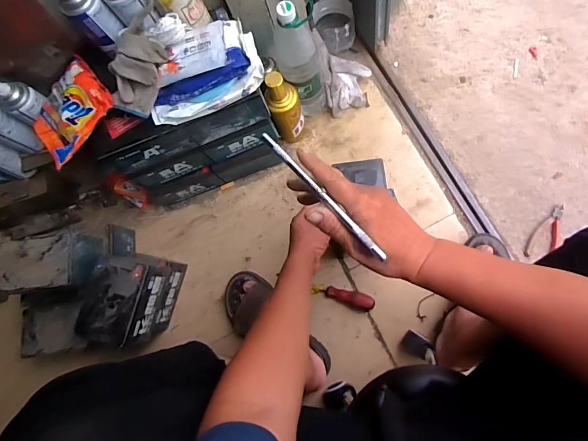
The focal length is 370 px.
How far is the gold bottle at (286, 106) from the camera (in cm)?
82.2
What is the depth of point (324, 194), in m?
0.370
